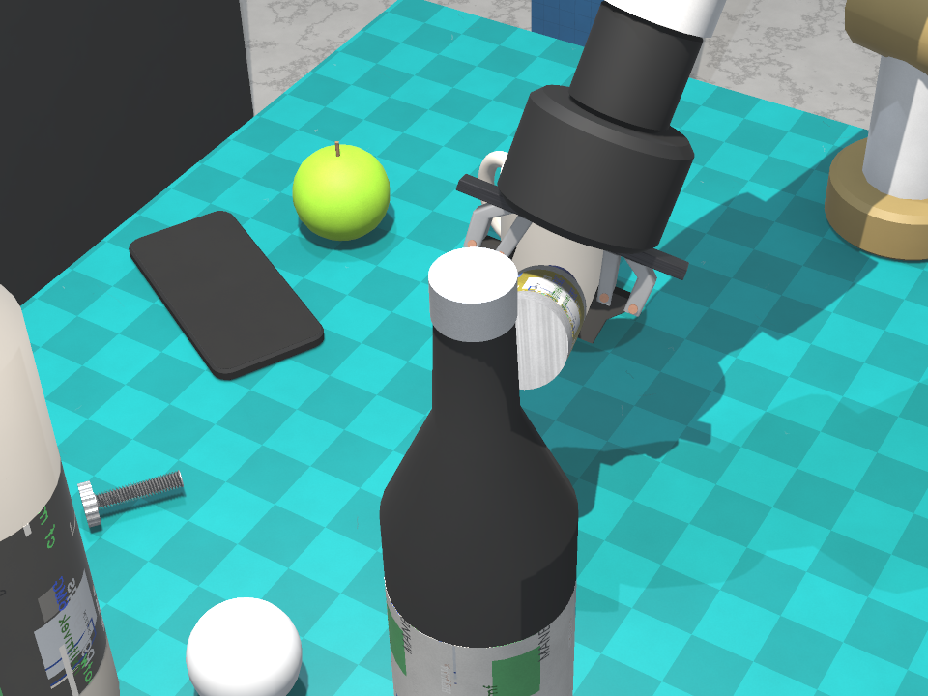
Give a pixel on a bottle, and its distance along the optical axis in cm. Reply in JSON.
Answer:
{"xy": [478, 511], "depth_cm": 59.5}

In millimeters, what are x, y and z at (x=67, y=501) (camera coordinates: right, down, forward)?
(-169, 65, 707)

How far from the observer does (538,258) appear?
95.6 cm

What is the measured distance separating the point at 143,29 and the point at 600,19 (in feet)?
5.799

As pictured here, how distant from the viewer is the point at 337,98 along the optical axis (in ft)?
3.895

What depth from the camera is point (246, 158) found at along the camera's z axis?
1134mm

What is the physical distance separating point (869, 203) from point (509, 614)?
0.502 m

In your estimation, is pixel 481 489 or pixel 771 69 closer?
pixel 481 489

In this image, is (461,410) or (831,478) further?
(831,478)

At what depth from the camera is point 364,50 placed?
1.234 meters

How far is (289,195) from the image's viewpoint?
1.100 meters

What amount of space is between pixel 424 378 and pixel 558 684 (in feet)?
1.062

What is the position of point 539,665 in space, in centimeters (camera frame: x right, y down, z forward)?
(3.0, 12.4, 64.8)

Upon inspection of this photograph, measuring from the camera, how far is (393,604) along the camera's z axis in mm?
643

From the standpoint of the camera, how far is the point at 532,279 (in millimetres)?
808

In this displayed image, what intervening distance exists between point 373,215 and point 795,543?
34.2 centimetres

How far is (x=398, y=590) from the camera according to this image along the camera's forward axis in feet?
2.070

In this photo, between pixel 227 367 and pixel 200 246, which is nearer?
pixel 227 367
